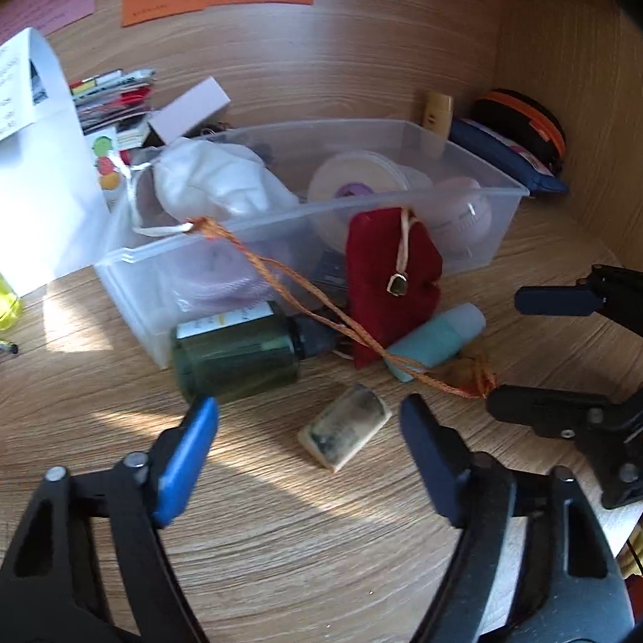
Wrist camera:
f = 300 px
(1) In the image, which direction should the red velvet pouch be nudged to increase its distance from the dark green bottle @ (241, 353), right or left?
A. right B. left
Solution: A. right
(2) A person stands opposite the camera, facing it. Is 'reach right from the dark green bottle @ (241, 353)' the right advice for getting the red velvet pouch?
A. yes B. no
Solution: B. no
